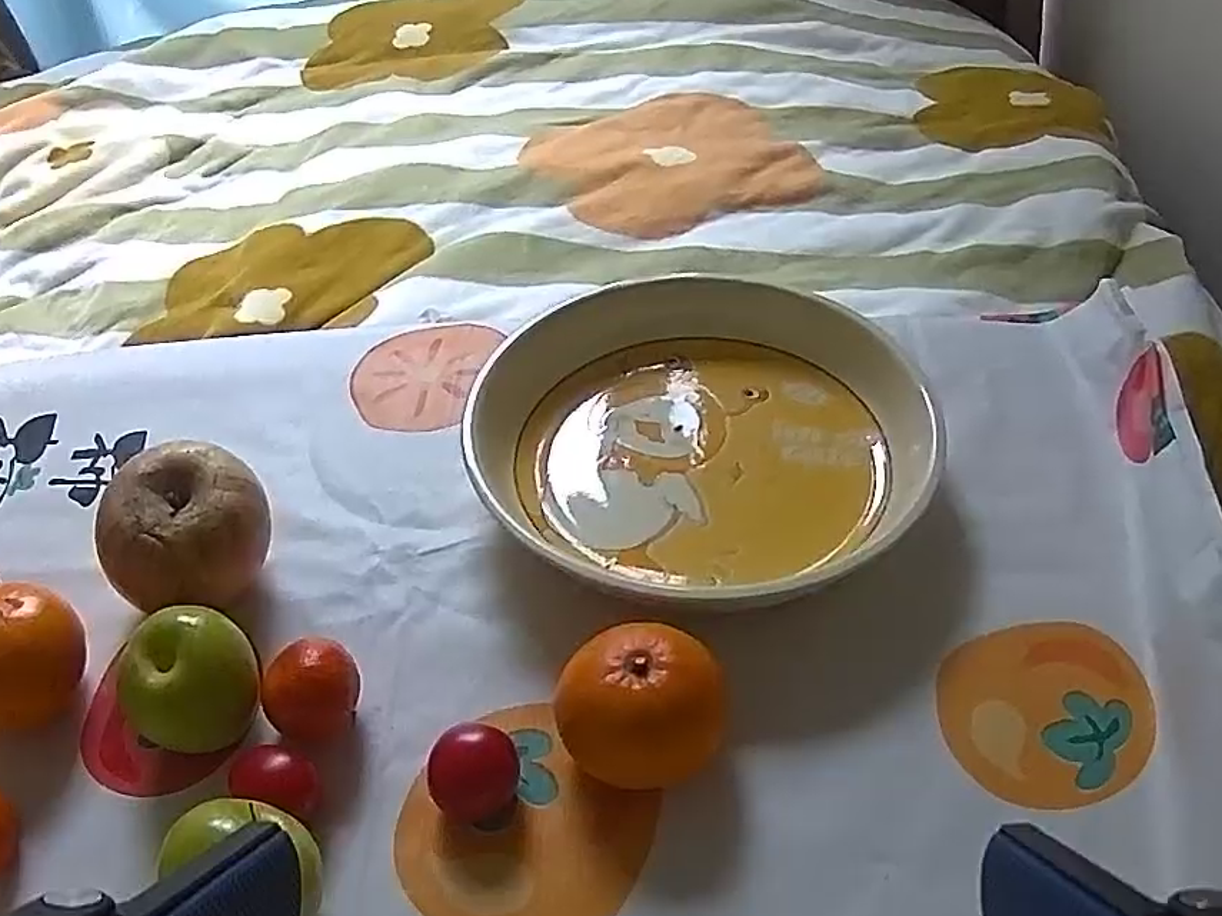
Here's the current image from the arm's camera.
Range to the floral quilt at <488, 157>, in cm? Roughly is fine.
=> 99 cm
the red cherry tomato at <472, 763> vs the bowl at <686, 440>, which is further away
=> the bowl
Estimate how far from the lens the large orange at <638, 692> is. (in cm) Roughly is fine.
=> 34 cm
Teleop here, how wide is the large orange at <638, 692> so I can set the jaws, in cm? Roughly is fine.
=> 6 cm
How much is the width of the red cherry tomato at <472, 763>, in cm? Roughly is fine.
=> 3 cm
